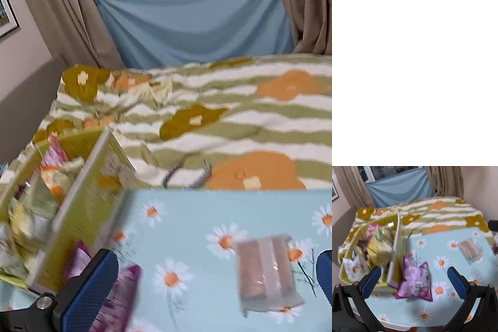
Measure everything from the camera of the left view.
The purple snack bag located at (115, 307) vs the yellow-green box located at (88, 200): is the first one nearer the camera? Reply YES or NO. YES
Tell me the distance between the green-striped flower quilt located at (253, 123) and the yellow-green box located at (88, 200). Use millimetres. Just about 582 millimetres.
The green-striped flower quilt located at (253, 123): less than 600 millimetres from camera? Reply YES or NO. NO
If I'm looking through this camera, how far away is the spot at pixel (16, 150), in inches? It's about 48.6 inches away.
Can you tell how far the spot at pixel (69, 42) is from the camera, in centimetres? I'd estimate 144.1 centimetres.
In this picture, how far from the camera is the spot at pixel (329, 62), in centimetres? Depth: 84.1 centimetres.
